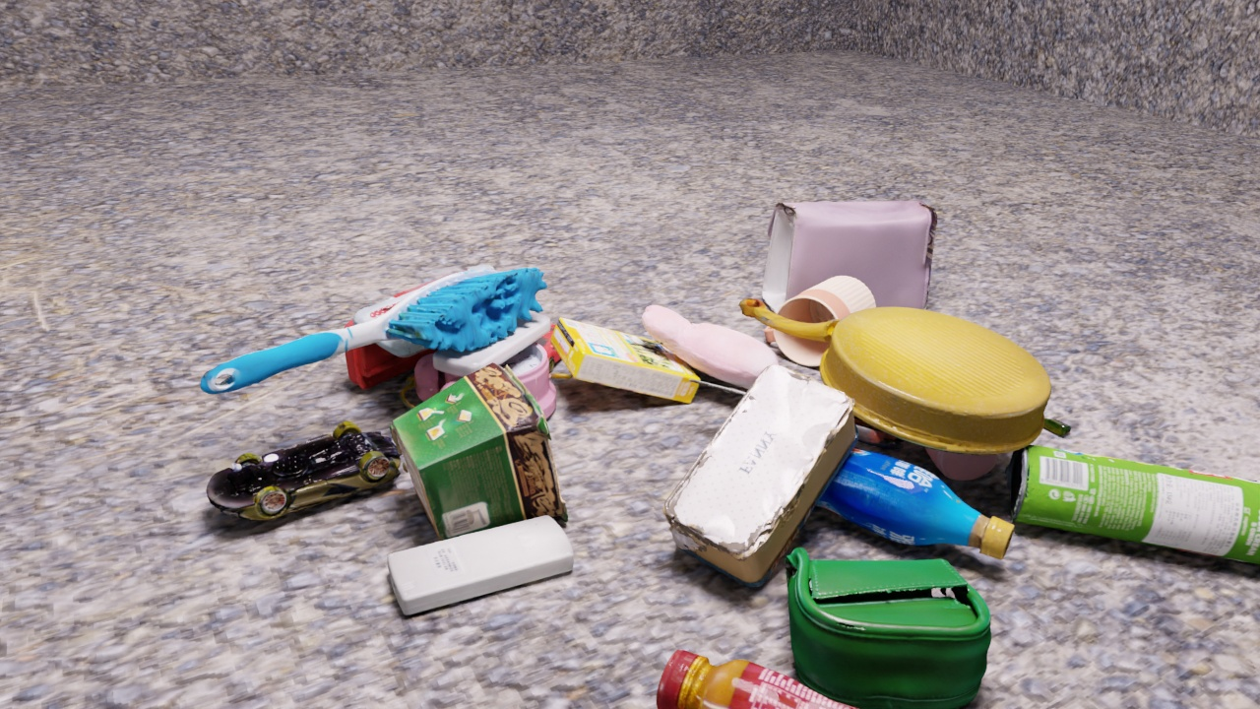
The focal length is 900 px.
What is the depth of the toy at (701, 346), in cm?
96.4
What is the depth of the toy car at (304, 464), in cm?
75.7
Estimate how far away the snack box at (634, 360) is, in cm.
93.4
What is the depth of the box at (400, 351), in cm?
95.7
